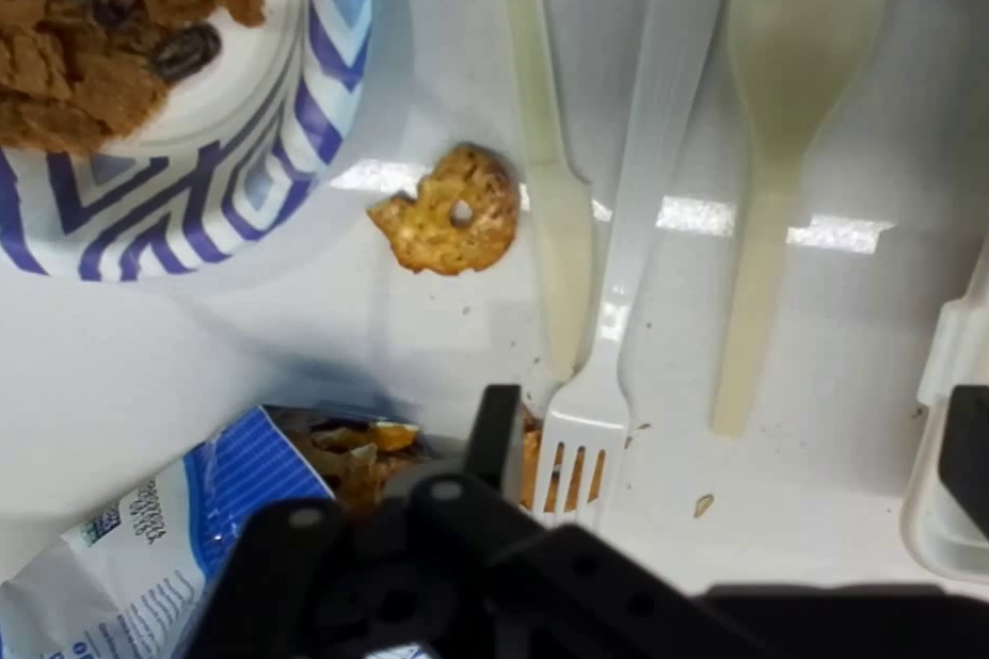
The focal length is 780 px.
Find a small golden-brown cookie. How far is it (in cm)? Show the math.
Position in the image: (446, 227)
Edge pixels: (424, 178), (488, 266)
Span in the image = √((488 - 424)² + (266 - 178)²) = 109 px
True span ≈ 3.0 cm
Depth = focal length × true span / span in the image = 780 × 3.0 / 109 = 21.5 cm
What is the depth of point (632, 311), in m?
0.235
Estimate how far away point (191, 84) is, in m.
0.209
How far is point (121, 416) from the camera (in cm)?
26.2
